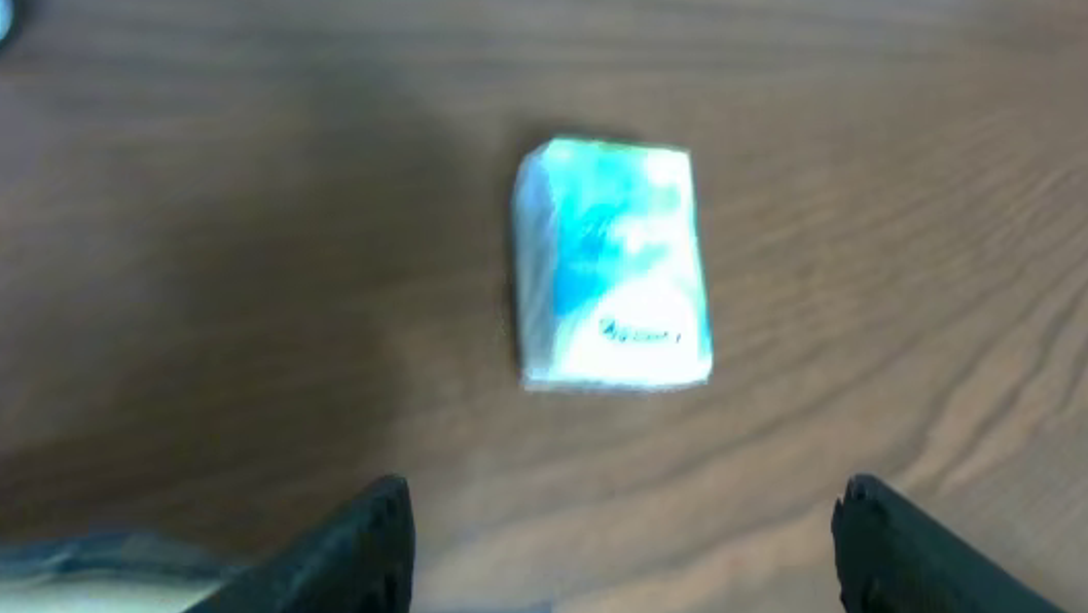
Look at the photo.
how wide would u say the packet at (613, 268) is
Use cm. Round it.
Just about 6 centimetres.
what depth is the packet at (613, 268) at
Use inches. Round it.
Estimated at 7 inches.
